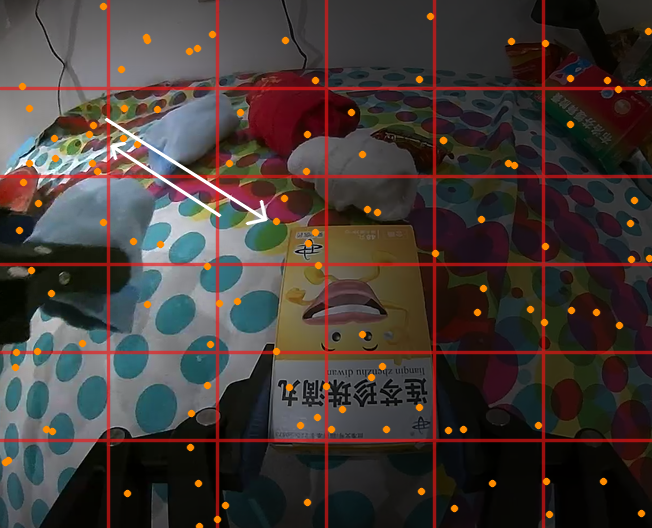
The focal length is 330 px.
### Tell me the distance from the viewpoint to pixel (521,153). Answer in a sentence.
From the lens, pixel (521,153) is about 8.1 in away.

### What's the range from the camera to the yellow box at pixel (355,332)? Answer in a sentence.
The yellow box at pixel (355,332) has a depth from the camera of 4.0 in.

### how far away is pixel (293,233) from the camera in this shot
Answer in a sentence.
Pixel (293,233) lies at roughly 5.1 in from the camera.

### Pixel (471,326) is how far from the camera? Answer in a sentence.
Pixel (471,326) sits 4.7 in from the camera.

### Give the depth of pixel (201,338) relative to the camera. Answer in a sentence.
The estimated depth of pixel (201,338) from the camera is 5.7 in.

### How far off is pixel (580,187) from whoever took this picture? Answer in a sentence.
Pixel (580,187) sits 7.0 in from the camera.

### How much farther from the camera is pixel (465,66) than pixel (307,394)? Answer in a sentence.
The camera's distance to pixel (465,66) is greater than its distance to pixel (307,394) by 8.6 in.

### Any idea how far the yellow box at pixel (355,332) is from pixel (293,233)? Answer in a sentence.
The direct distance between the yellow box at pixel (355,332) and pixel (293,233) works out to 1.9 in.

